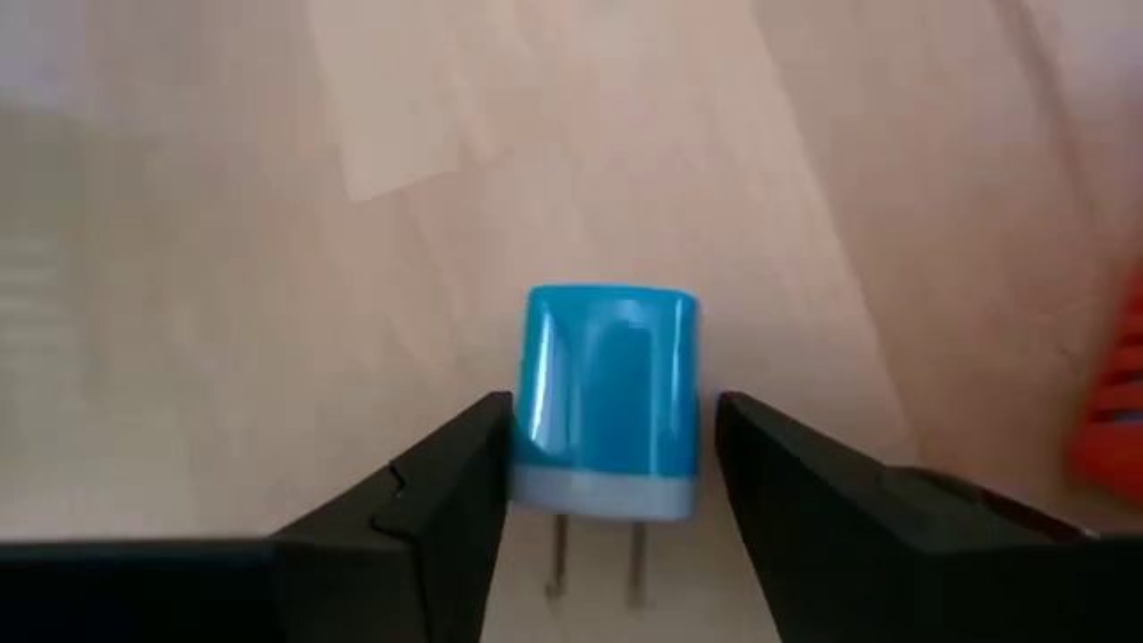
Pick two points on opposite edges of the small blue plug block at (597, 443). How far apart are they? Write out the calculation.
Physical span ≈ 3.0 cm
Opposite edges: (513, 441), (699, 447)
Span in the image = √((699 - 513)² + (447 - 441)²) = 186 px
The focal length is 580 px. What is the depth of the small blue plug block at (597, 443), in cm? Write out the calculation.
Depth = focal length × physical span / span in the image = 580 × 3.0 / 186 = 9.4 cm
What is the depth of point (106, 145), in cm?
12.8
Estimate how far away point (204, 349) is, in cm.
12.0
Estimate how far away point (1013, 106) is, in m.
0.11
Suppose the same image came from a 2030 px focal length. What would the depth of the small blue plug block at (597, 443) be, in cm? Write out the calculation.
Depth = focal length × physical span / span in the image = 2030 × 3.0 / 186 = 32.7 cm
